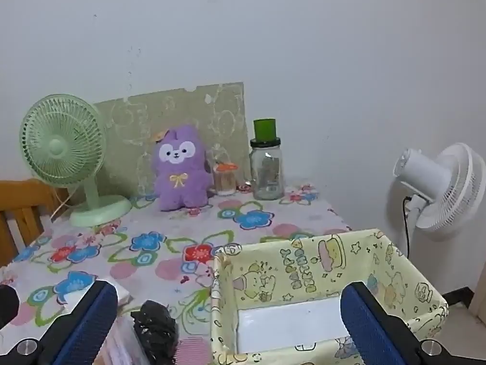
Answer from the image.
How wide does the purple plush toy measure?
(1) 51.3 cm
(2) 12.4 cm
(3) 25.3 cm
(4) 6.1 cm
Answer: 2
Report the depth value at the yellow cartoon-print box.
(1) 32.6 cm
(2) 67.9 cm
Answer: 1
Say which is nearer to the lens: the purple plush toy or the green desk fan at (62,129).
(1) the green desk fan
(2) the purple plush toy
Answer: 1
